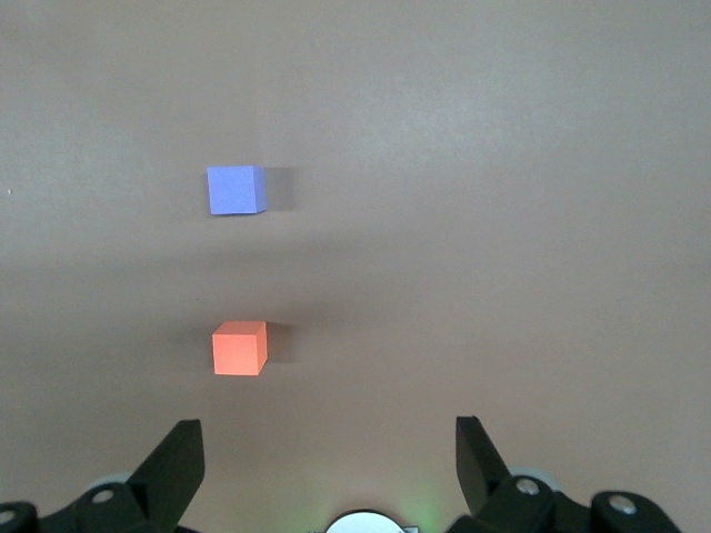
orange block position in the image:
(239,348)
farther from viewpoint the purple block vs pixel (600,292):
pixel (600,292)
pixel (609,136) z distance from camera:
578mm
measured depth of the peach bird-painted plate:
no peach bird-painted plate in view
